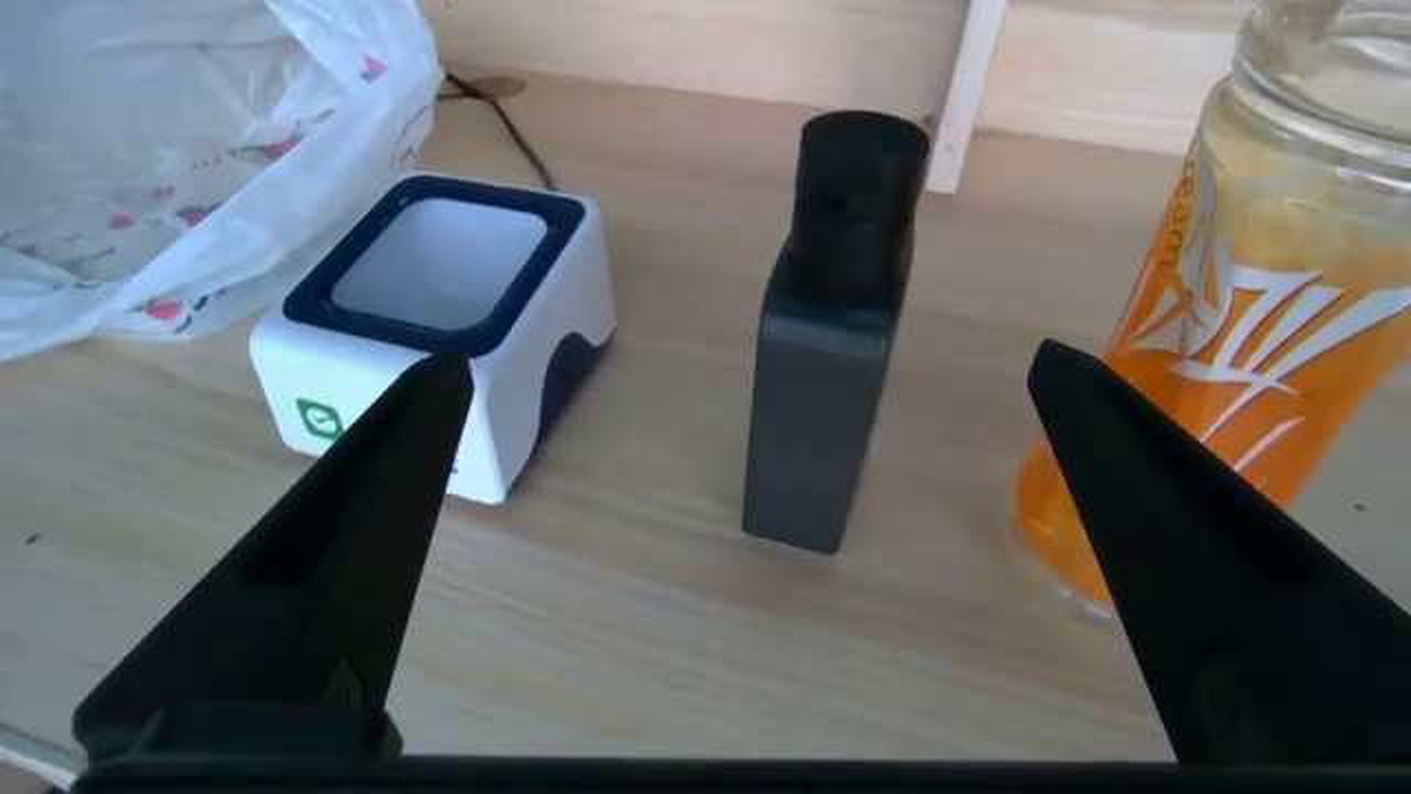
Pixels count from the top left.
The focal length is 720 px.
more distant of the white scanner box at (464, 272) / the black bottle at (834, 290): the white scanner box
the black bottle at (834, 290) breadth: 33 mm
